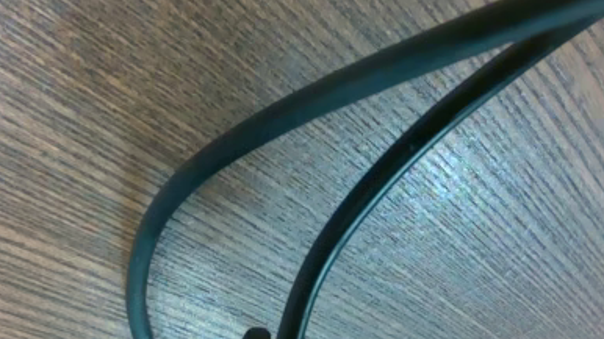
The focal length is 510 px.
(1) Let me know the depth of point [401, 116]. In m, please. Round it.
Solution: 0.10m
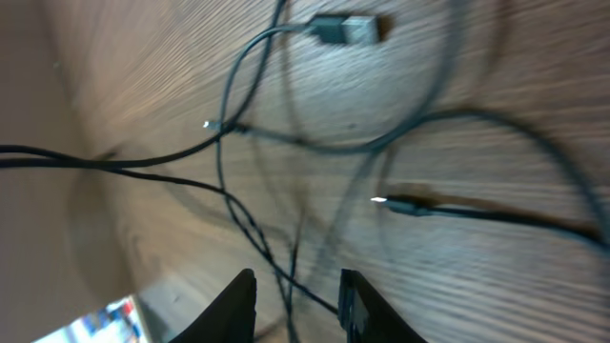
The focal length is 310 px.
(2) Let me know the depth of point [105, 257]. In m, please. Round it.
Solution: 0.76m
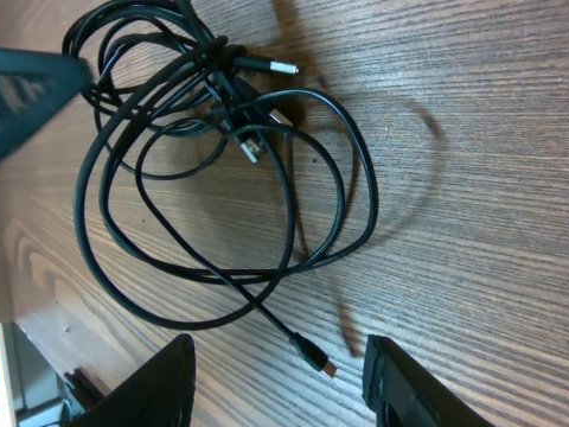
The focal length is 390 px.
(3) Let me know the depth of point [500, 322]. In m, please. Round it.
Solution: 0.14m
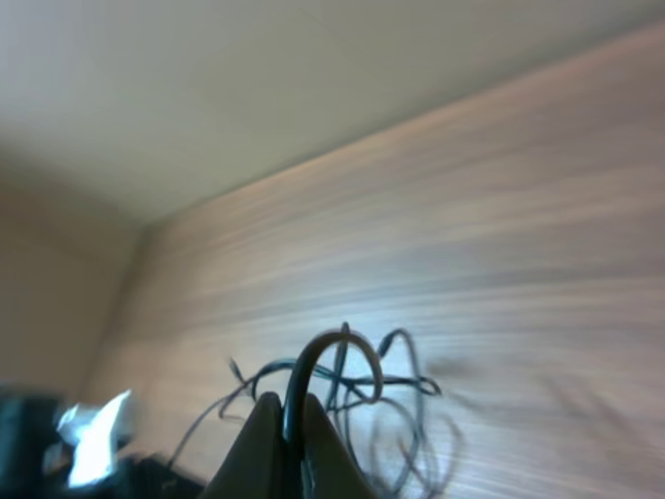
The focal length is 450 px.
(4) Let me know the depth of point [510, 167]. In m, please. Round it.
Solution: 0.44m
